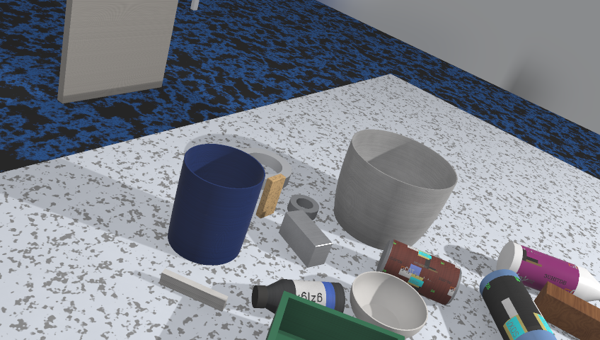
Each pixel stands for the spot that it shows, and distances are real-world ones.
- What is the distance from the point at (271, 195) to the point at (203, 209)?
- 19.2 cm
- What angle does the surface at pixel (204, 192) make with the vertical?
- 0°
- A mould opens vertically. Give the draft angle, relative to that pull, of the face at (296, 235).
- 0°
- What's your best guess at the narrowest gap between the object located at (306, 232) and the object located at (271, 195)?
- 4.2 cm
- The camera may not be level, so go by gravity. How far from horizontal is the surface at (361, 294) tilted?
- 45°
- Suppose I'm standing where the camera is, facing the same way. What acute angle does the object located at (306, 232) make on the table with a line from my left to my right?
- 56°
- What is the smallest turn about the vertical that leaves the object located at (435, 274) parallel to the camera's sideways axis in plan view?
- 15°
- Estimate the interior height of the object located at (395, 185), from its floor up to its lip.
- 14.1 cm
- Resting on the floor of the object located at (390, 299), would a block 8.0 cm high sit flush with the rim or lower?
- No
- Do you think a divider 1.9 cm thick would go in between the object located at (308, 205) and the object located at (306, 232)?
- Yes
